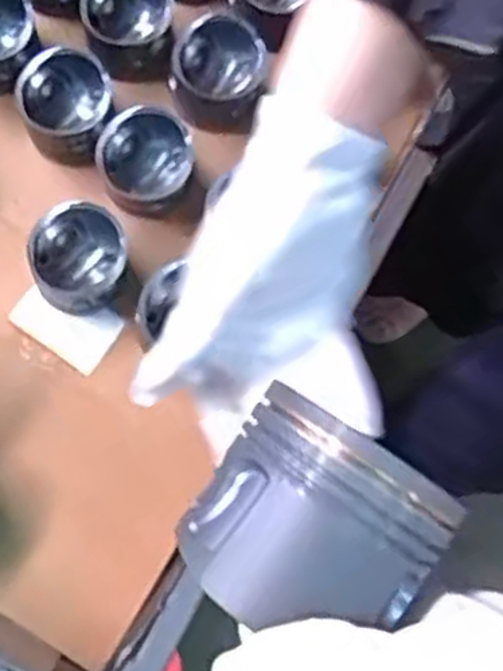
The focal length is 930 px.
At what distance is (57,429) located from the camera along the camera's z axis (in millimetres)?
817

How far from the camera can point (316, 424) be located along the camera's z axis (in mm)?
348

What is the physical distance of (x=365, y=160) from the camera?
40.8 centimetres

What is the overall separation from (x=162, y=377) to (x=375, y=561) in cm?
12.4

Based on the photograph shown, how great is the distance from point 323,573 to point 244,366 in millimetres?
127

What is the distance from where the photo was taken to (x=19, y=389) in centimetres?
82.2

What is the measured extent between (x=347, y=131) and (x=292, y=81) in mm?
34

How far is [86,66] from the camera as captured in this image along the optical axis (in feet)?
2.70

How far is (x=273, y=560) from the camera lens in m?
0.33

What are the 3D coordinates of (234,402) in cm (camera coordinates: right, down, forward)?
(-0.8, 3.0, 43.3)

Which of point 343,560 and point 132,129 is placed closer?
point 343,560

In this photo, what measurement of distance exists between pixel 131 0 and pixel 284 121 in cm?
53.1

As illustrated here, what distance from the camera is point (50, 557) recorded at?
0.79 meters

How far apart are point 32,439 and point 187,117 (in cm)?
32.4

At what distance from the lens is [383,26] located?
39.1 centimetres

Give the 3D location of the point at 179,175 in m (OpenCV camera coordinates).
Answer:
(-0.063, -0.140, 0.802)

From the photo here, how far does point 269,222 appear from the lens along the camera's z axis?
0.40 m

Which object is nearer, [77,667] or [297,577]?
[297,577]

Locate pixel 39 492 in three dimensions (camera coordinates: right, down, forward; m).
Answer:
(-0.183, 0.135, 0.800)

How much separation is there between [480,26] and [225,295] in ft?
0.49
